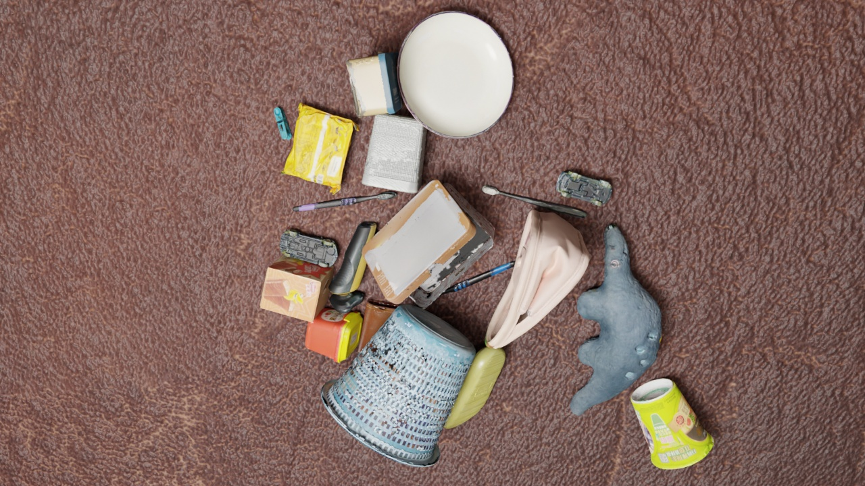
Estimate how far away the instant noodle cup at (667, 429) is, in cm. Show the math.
Edge pixels: (657, 379), (688, 466)
Real span ≈ 16.1 cm
Apparent span = √((688 - 657)² + (466 - 379)²) = 92 px
Focal length ≈ 620 px
Distance from the camera = focal length · real span / apparent span = 620 · 16.1 / 92 = 108.5 cm
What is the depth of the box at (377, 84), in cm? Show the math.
Edge pixels: (371, 56), (377, 114)
Real span ≈ 8.8 cm
Apparent span = √((377 - 371)² + (114 - 56)²) = 58 px
Distance from the camera = focal length · real span / apparent span = 620 · 8.8 / 58 = 94.1 cm
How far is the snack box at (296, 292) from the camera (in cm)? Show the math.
Edge pixels: (264, 282), (328, 296)
Real span ≈ 11.5 cm
Apparent span = √((328 - 264)² + (296 - 282)²) = 66 px
Distance from the camera = focal length · real span / apparent span = 620 · 11.5 / 66 = 108.0 cm
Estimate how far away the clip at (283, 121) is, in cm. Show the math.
Edge pixels: (276, 107), (288, 140)
Real span ≈ 5.9 cm
Apparent span = √((288 - 276)² + (140 - 107)²) = 35 px
Distance from the camera = focal length · real span / apparent span = 620 · 5.9 / 35 = 104.5 cm
